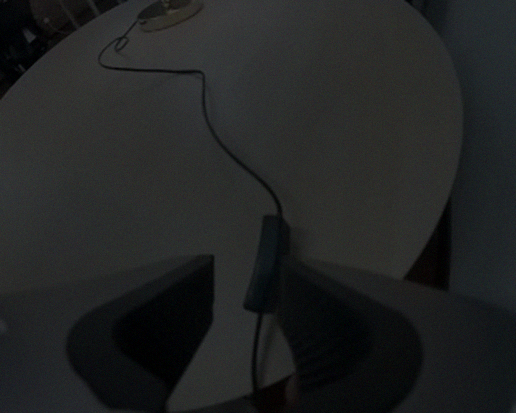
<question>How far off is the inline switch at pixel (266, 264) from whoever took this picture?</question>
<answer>0.145 meters</answer>
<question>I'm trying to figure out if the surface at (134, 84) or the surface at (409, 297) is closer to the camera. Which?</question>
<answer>the surface at (409, 297)</answer>
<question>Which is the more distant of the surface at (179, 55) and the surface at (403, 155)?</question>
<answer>the surface at (179, 55)</answer>
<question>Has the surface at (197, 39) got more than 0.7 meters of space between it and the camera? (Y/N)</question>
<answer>N</answer>
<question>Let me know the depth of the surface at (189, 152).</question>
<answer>0.227 meters</answer>
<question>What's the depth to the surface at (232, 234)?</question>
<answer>0.185 meters</answer>
